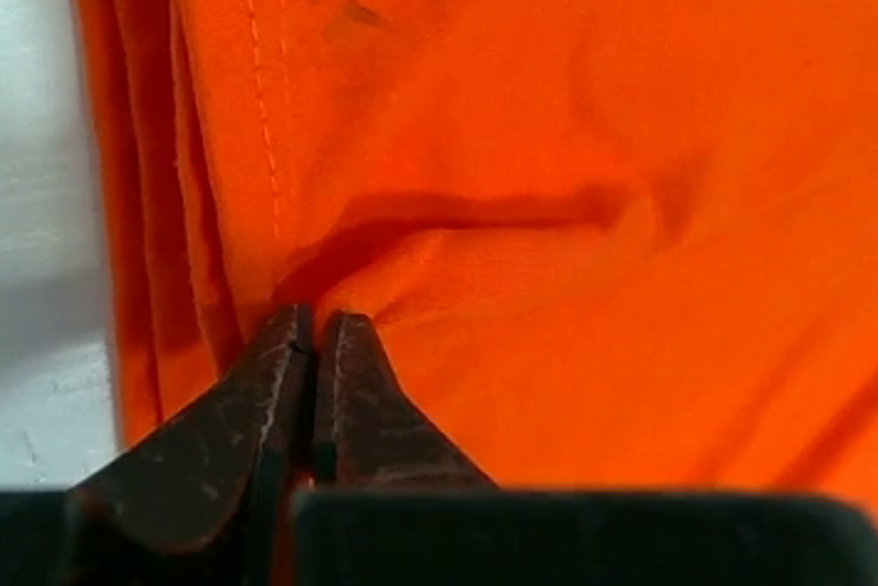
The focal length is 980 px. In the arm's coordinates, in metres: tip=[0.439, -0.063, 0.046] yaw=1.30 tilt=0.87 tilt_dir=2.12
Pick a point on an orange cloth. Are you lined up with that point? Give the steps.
Orange cloth: at (691, 60)
Where the gripper would land if it went straight down: (273, 308)
Error right in the image ~ 0.120 m
Error up in the image ~ 0.031 m
Image right, in the arm's axes = (cos(yaw), sin(yaw)) = (cos(1.30), sin(1.30)) = (0.267, 0.964)
Image up, in the arm's axes = (-sin(yaw), cos(yaw)) = (-0.964, 0.267)
Move = error right * image right + error up * image up = 0.120 * (0.267, 0.964) + 0.031 * (-0.964, 0.267) = (0.002, 0.124) m
New position = tip + move = (0.439, -0.063) + (0.002, 0.124) = (0.441, 0.061) m
Distance to move = sqrt(0.002**2 + 0.124**2) = 0.124 m
Lined up (within 0.02 m)? 0.124 >= 0.02, so no
